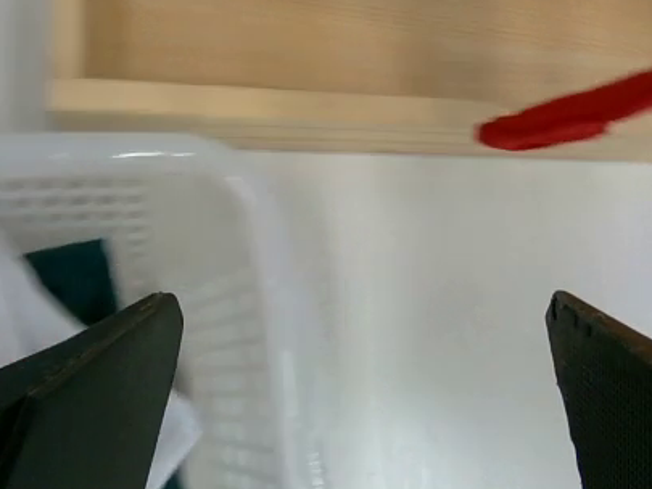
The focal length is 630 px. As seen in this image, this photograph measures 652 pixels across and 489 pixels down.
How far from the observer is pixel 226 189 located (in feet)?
0.791

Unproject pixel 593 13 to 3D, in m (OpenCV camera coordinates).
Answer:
(0.191, -0.165, 0.434)

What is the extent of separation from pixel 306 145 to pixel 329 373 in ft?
0.411

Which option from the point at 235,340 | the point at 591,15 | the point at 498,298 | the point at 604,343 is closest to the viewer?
the point at 604,343

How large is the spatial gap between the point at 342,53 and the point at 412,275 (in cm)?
13.9

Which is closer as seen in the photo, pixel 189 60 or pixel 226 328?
pixel 226 328

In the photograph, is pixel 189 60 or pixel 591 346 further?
pixel 189 60

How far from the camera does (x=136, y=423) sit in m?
0.125

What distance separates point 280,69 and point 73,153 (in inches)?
6.49

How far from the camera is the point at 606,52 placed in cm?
43.1

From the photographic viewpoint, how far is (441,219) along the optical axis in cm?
37.6

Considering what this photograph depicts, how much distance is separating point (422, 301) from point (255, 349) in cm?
14.6

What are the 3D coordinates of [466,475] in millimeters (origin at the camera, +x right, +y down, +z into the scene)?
(79, 129, 352)

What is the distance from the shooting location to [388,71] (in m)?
0.380

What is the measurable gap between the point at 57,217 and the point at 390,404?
0.196 metres

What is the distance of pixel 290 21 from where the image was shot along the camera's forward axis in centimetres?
36.8

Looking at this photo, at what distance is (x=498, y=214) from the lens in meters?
0.387

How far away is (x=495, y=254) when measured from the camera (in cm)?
38.2

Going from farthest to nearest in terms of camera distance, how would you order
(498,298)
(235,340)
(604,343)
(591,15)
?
(591,15) > (498,298) > (235,340) > (604,343)

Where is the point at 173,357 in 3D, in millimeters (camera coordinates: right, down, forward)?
(-35, 26, 148)

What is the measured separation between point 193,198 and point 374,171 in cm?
14.4

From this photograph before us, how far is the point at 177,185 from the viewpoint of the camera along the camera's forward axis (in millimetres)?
247

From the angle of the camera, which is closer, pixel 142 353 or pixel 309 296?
pixel 142 353
